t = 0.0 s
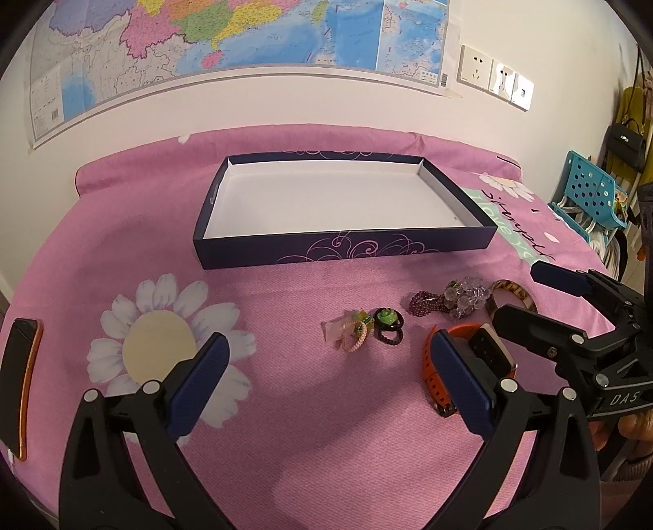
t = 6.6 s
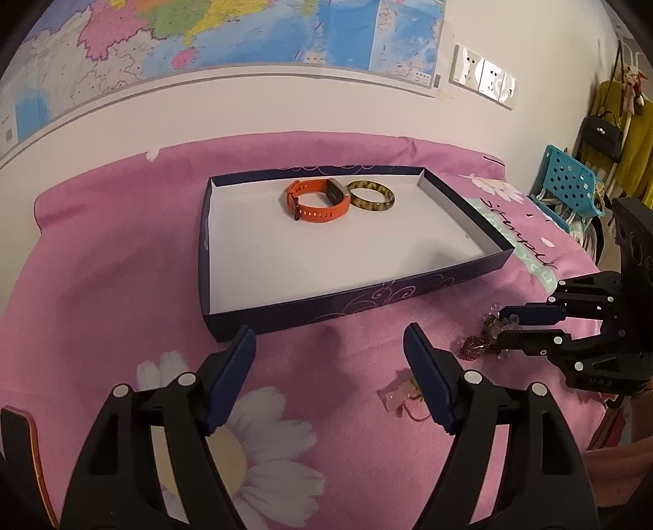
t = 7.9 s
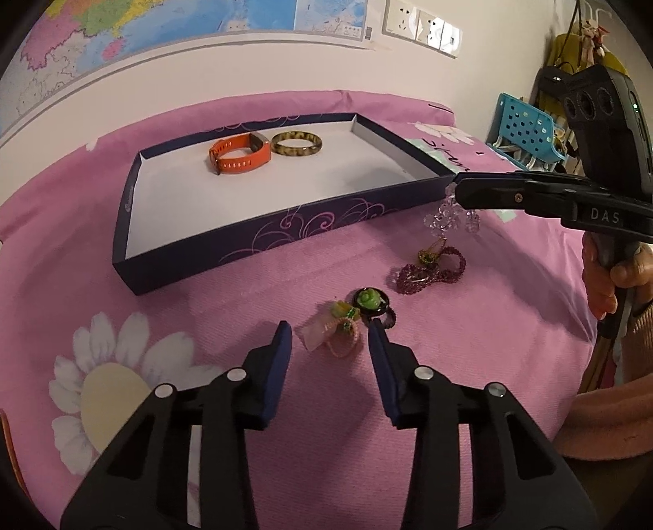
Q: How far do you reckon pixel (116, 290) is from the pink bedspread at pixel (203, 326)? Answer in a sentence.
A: The distance from pixel (116, 290) to the pink bedspread at pixel (203, 326) is 7.7 cm.
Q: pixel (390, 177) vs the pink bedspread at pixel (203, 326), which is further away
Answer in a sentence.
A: Of pixel (390, 177) and the pink bedspread at pixel (203, 326), the one with the larger depth is pixel (390, 177).
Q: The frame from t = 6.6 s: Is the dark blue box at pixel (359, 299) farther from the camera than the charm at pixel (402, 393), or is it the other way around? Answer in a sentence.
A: In terms of distance to the camera, between the dark blue box at pixel (359, 299) and the charm at pixel (402, 393) the larger belongs to the dark blue box.
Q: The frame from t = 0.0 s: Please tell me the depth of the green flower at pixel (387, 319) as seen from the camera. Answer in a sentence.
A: The camera's distance to the green flower at pixel (387, 319) comes out to 15.8 cm.
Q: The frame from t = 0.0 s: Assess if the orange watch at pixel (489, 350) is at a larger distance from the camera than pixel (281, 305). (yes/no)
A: No
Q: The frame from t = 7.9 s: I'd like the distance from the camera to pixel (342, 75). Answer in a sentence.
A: The depth at pixel (342, 75) is 34.5 cm.
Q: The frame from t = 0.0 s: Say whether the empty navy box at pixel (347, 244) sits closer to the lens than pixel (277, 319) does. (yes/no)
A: No
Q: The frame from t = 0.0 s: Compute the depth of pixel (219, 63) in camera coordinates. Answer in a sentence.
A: Pixel (219, 63) is at a depth of 26.8 cm.
